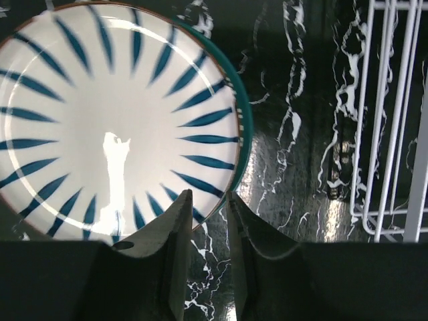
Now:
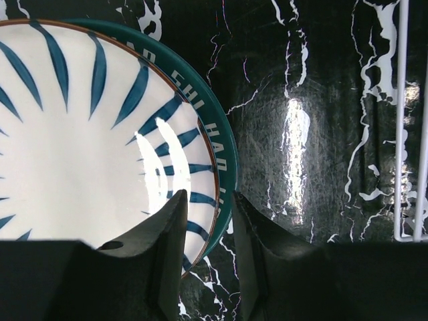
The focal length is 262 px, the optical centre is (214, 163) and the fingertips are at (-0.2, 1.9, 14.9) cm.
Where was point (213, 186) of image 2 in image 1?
[234, 154]
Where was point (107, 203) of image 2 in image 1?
[142, 159]
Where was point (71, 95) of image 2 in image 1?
[138, 66]
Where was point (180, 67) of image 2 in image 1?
[224, 63]
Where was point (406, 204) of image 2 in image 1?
[357, 194]
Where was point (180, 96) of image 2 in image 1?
[224, 82]
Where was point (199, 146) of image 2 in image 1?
[228, 122]
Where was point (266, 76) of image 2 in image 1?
[275, 84]
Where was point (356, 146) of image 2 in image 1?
[328, 145]
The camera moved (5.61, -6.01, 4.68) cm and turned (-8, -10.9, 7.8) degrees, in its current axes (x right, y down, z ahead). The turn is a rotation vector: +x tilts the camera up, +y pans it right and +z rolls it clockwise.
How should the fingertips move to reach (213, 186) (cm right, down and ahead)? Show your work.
In image 1: (234, 154)
Lens distortion: small
With the camera's turn undone = (234, 154) rotated by (8, 10.9, -7.8) degrees = (282, 110)
Parallax in y = 110 − 186 = -76 px
Pixels from centre = 110 − 163 = -53 px
Depth = (focal length × move down − pixels from centre × move ahead) / parallax = (262 × (-6.01) − (-53) × 4.68) / (-76) = (-1574.62 − (-248.04)) / (-76) = -1326.58 / (-76) = 17.5 cm
Right of the camera = (x − centre x) × depth / focal length = (213 − 214) × 17.5 / 262 = -0.1 cm
Down from the camera = (y − centre y) × depth / focal length = (186 − 163) × 17.5 / 262 = 1.5 cm
From the fingertips = (right, down, depth) − fingertips = (-0.1, 1.5, 17.5) − (-0.2, 1.9, 14.9) = (0.1, -0.4, 2.6) cm
Would the fingertips close on that exact spot? no
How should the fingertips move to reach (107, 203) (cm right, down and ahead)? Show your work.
In image 1: (142, 159)
Lens distortion: small
With the camera's turn undone = (142, 159) rotated by (8, 10.9, -7.8) degrees = (191, 129)
Parallax in x = 191 − 107 = 84 px
Pixels from centre = 191 − 214 = -23 px
Depth = (focal length × move right − pixels from centre × move ahead) / parallax = (262 × 5.61 − (-23) × 4.68) / 84 = (1469.82 − (-107.64)) / 84 = 1577.46 / 84 = 18.8 cm
Right of the camera = (x − centre x) × depth / focal length = (107 − 214) × 18.8 / 262 = -7.7 cm
Down from the camera = (y − centre y) × depth / focal length = (203 − 163) × 18.8 / 262 = 2.9 cm
From the fingertips = (right, down, depth) − fingertips = (-7.7, 2.9, 18.8) − (-0.2, 1.9, 14.9) = (-7.5, 1.0, 3.9) cm
Would the fingertips close on that exact spot? no
